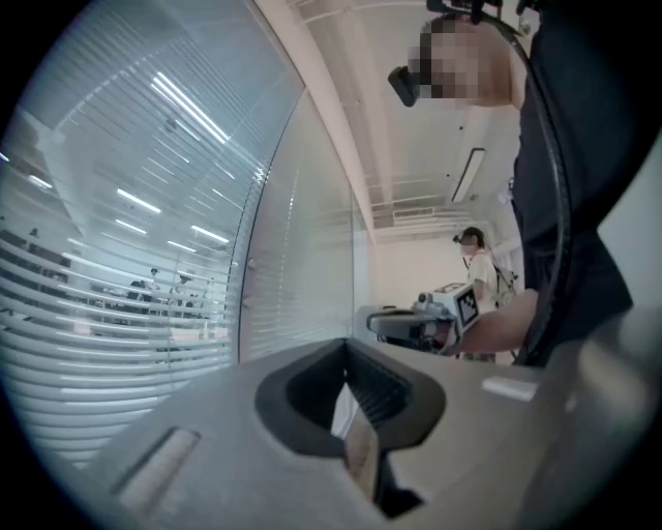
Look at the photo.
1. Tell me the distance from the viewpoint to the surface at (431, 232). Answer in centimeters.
roughly 293.4 centimetres
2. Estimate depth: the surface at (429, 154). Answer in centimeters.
roughly 178.4 centimetres
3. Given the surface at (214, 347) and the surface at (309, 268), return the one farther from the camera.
the surface at (309, 268)
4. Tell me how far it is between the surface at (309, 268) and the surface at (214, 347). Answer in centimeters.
roughly 44.4 centimetres
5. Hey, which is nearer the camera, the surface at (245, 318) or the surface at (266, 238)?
the surface at (245, 318)
